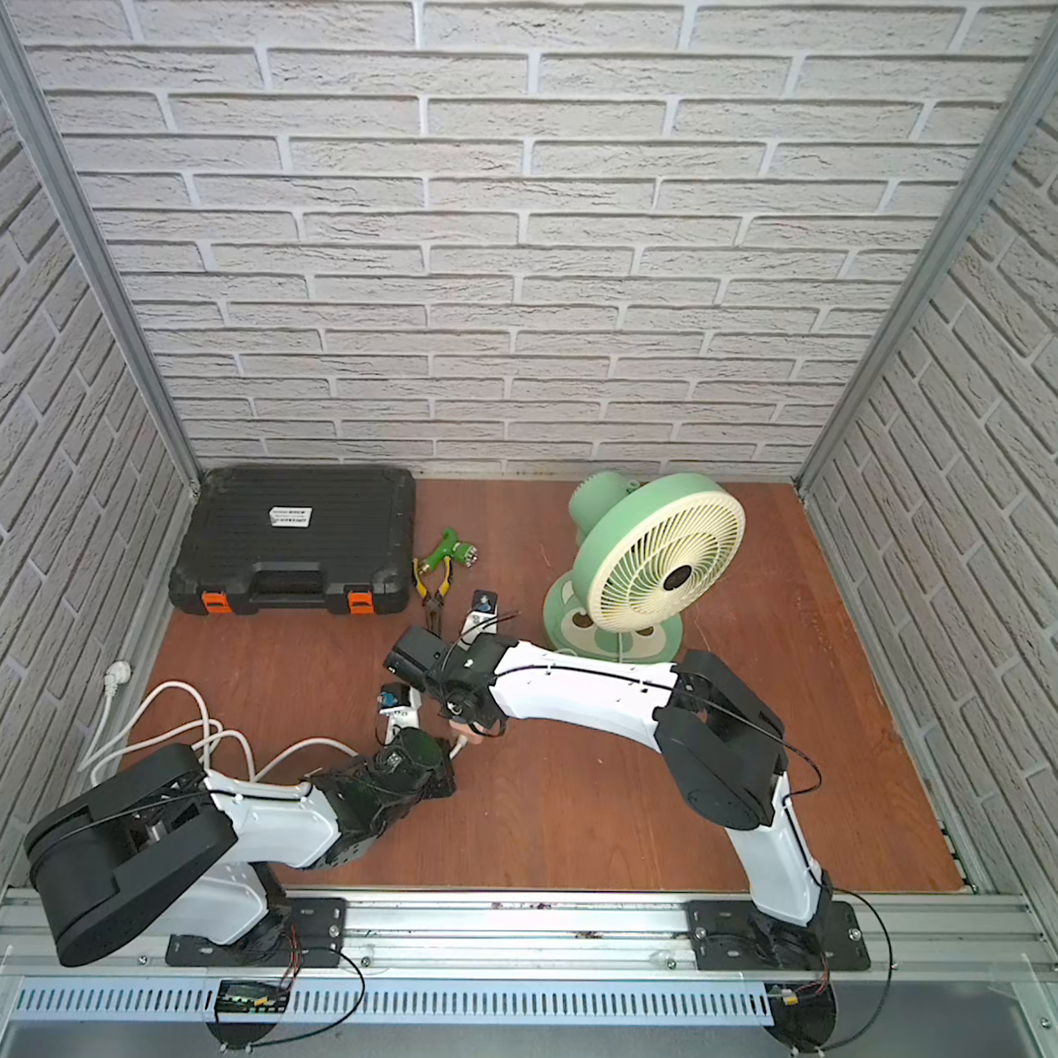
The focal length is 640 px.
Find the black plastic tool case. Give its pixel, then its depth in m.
(271, 538), 1.058 m
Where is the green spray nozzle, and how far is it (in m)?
(449, 544), 1.094 m
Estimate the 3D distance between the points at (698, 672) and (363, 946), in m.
0.528
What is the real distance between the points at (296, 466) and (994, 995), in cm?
124.5
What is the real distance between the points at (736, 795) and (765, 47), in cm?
81.2
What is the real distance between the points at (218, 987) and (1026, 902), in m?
0.967
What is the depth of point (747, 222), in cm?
90.0
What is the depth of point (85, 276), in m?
0.918
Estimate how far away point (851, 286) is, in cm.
96.7
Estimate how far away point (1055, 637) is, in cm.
73.6
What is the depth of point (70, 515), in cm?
88.4
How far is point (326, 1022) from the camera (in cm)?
69.7
